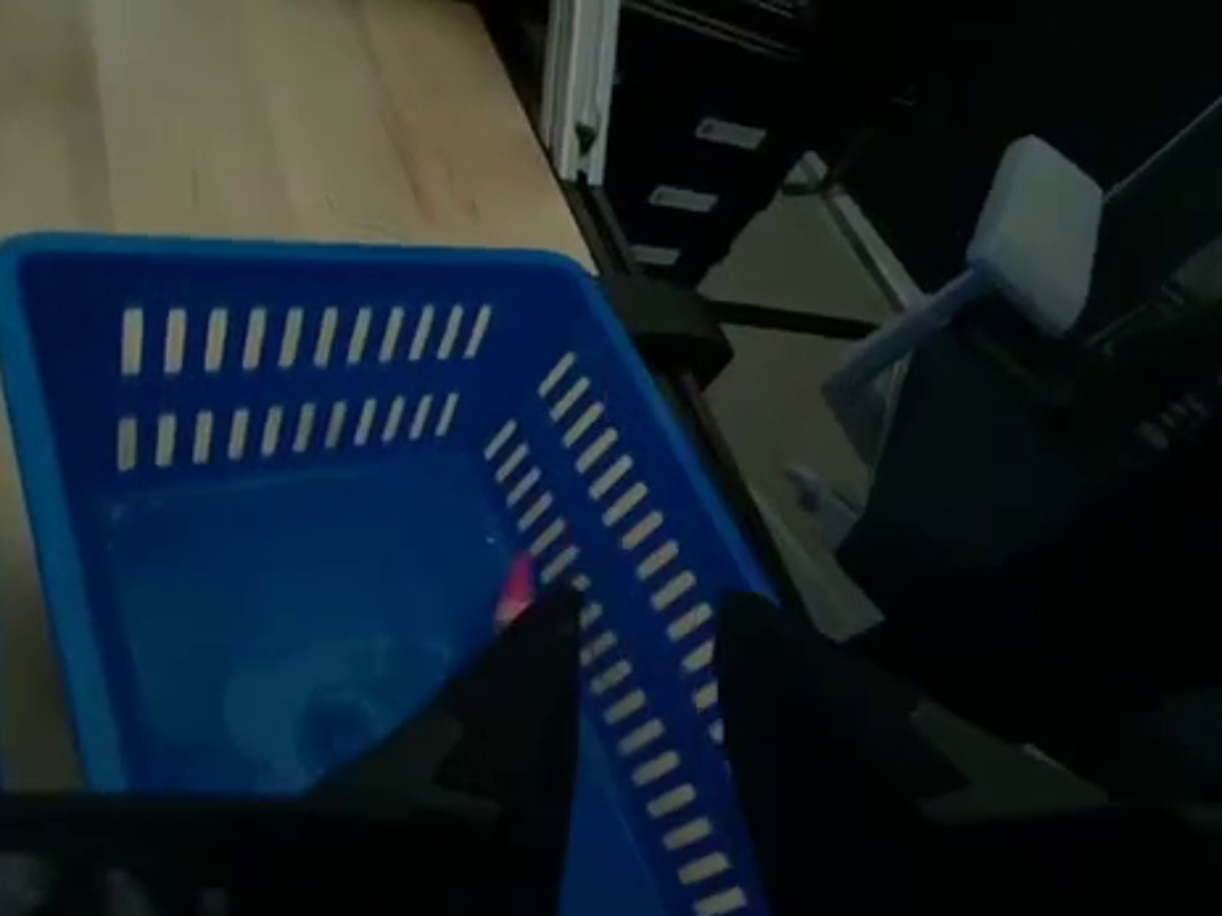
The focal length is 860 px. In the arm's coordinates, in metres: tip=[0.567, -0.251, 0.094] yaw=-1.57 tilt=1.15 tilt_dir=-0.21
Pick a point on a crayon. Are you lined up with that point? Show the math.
Crayon: at (513, 587)
Spot straight below the gripper: (454, 837)
Gap right in the image ≈ 0.006 m
Gap up in the image ≈ 0.056 m
Image right, in the arm's axes = (cos(yaw), sin(yaw)) = (cos(-1.57), sin(-1.57)) = (0.001, -1.000)
Image up, in the arm's axes = (-sin(yaw), cos(yaw)) = (1.000, 0.001)
Move = gap right × image right + gap up × image up = 0.006 × (0.001, -1.000) + 0.056 × (1.000, 0.001) = (0.056, -0.006) m
New position = tip + move = (0.567, -0.251) + (0.056, -0.006) = (0.623, -0.257) m
Distance to move = √(0.056² + (-0.006)²) = 0.056 m
Lined up (within 0.02 m)? 0.056 ≥ 0.02, so no
